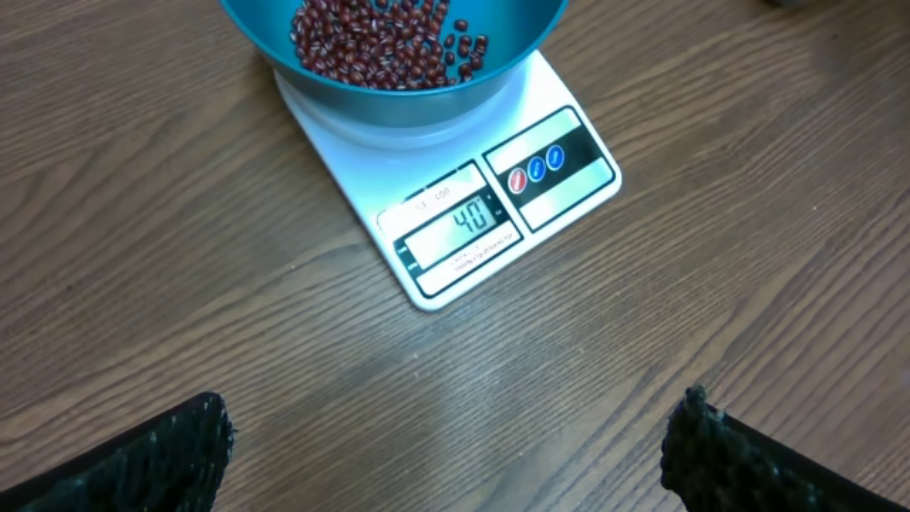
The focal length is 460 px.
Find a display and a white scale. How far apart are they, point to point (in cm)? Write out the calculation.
Display: pixel (465, 221), depth: about 26.5 cm
White scale: pixel (465, 187), depth: about 26.8 cm
Difference in the image plane: about 2.0 cm
Depth difference = 26.8 - 26.5 = 0.3 cm
Straight-line distance = sqrt(difference in the image plane^2 + depth difference^2) = sqrt(2.0^2 + 0.3^2) = 2.0 cm
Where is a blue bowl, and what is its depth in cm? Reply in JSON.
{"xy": [516, 22], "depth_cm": 25.7}
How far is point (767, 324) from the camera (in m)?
0.291
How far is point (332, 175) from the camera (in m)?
0.283
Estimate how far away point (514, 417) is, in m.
0.261
